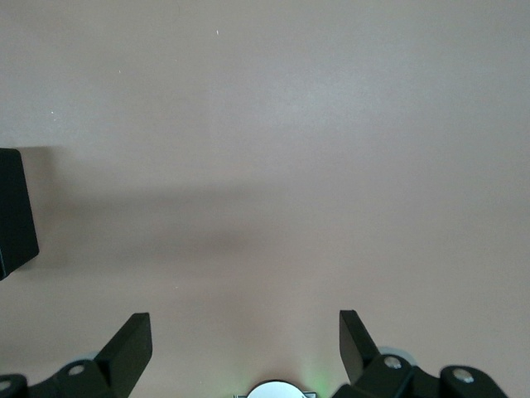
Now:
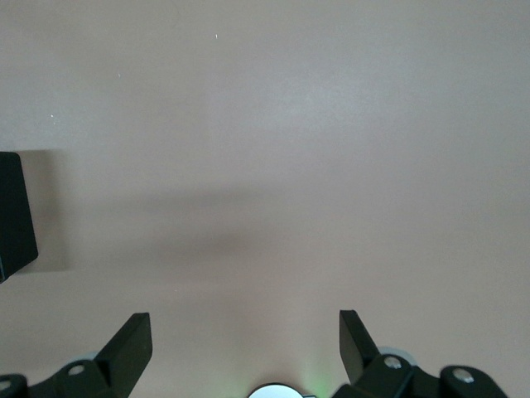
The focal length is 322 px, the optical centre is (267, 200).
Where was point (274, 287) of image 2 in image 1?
[275, 284]
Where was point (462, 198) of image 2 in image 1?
[464, 196]
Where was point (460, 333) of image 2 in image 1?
[461, 331]
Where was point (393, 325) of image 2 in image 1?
[394, 323]
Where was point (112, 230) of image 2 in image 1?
[112, 227]
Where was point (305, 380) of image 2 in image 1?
[306, 376]
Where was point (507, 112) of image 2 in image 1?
[509, 109]
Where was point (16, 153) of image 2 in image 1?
[17, 150]
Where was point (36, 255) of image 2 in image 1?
[37, 252]
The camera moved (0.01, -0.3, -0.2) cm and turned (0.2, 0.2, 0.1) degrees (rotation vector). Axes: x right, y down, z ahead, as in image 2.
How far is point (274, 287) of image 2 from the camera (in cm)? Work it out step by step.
Match in image 1: (275, 284)
Lens distortion: small
Without the rotation = (275, 284) rotated by (-0.2, -0.2, -0.1) degrees = (274, 285)
Parallax in y = 285 − 287 = -2 px, too small to triangulate
Depth by eye ≈ 68.4 cm
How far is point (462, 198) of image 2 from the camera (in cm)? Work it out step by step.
Match in image 1: (464, 196)
Lens distortion: small
Without the rotation = (464, 196) rotated by (-0.2, -0.2, -0.1) degrees = (462, 197)
Parallax in y = 197 − 198 = -1 px, too small to triangulate
Depth by eye ≈ 64.2 cm
